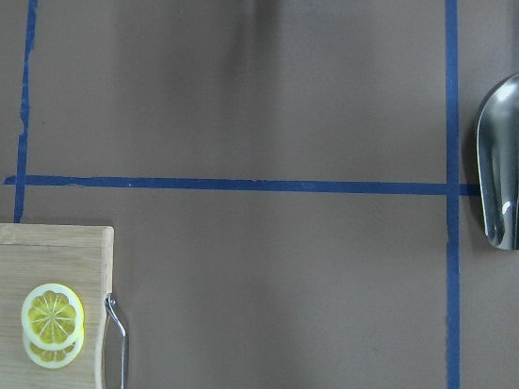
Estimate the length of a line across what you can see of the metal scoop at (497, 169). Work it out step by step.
True size ≈ 13.1 cm
Edge pixels: (497, 85), (497, 247)
Apparent size = 247 - 85 = 162 px
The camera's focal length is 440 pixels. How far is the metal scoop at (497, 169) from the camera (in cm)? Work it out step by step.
Distance from the camera = focal length × true size / apparent size = 440 × 13.1 / 162 = 35.6 cm
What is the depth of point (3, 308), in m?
0.406
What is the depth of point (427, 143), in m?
0.380
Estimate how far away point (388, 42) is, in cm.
39.2
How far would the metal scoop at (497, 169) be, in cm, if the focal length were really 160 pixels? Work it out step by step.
Distance from the camera = focal length × true size / apparent size = 160 × 13.1 / 162 = 12.9 cm
